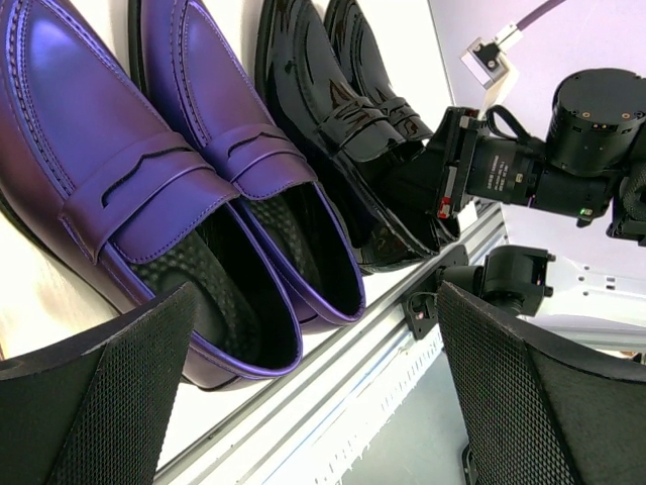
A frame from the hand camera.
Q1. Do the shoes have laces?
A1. No, they are slip-on shoes without laces.

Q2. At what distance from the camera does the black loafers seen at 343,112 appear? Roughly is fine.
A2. 360 millimetres

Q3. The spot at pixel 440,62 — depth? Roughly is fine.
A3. 681 millimetres

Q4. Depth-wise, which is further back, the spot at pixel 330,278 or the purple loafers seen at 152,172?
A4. The spot at pixel 330,278

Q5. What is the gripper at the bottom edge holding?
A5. Nothing

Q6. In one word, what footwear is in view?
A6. Loafers

